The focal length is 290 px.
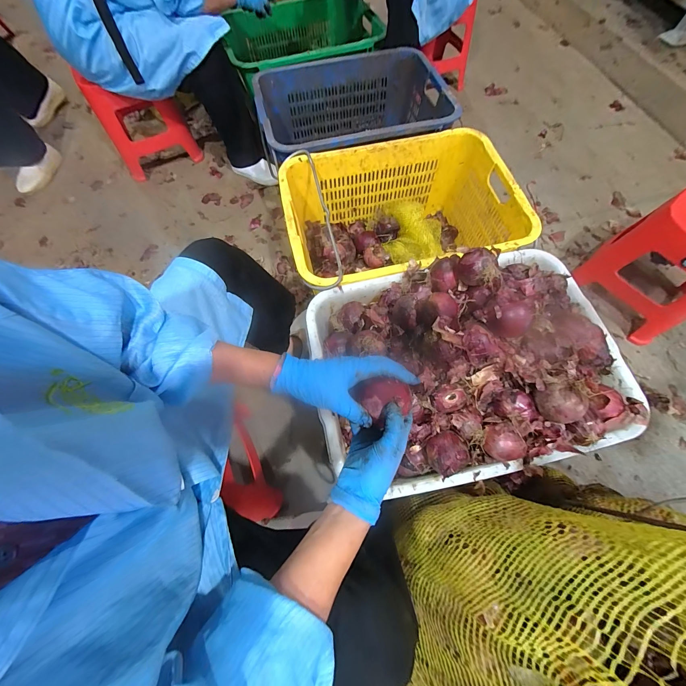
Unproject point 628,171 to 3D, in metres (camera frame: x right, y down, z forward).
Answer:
(1.120, -0.673, 1.137)

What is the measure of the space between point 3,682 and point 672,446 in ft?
4.02

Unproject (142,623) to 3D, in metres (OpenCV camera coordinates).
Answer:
(-0.149, 0.209, 0.215)

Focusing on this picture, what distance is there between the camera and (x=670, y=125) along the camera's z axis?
123.5cm

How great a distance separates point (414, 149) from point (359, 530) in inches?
37.60

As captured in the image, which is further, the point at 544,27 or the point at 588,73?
the point at 544,27

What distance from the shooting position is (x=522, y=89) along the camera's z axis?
4.541 feet

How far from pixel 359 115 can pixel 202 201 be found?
71.4 centimetres

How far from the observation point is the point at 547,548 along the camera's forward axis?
1.102ft

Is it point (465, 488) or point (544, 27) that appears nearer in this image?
point (465, 488)

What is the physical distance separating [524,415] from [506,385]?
5.7cm

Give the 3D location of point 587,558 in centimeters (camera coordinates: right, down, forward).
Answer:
(25.9, 22.9, 30.8)

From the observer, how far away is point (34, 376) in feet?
0.66

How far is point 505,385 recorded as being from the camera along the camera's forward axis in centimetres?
52.7

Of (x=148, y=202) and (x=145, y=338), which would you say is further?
(x=148, y=202)

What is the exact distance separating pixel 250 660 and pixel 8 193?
5.940ft

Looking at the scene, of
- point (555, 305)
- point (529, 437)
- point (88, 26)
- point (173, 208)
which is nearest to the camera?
point (529, 437)

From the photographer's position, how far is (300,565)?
0.30 metres

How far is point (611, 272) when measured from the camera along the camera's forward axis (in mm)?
851

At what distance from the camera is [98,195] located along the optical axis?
1191 millimetres

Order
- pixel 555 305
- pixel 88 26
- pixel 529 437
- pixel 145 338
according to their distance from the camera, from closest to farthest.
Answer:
pixel 145 338 → pixel 529 437 → pixel 555 305 → pixel 88 26

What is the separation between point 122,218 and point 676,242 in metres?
1.76

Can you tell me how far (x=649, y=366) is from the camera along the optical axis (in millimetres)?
856
